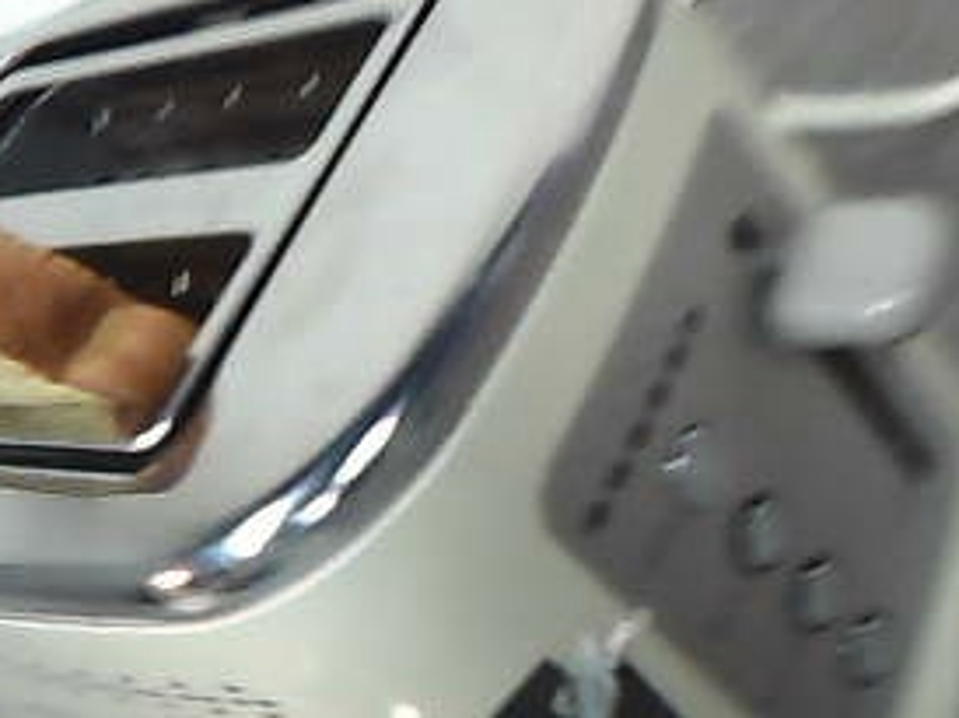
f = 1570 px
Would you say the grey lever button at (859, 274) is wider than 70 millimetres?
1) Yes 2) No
2) No
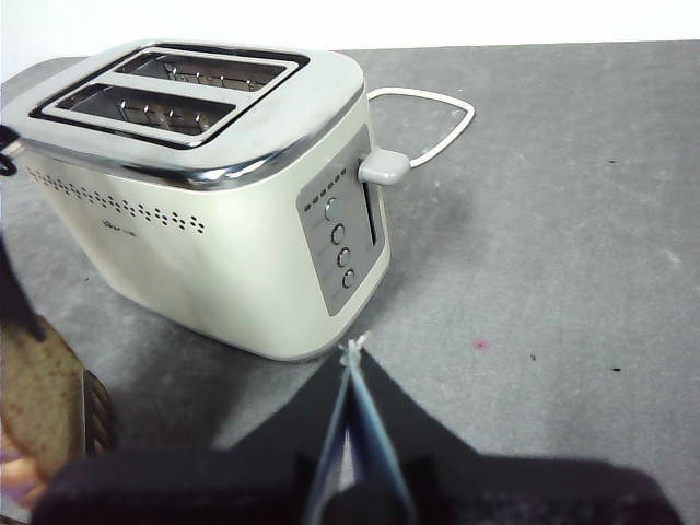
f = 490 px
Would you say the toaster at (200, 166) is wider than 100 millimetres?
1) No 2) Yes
2) Yes
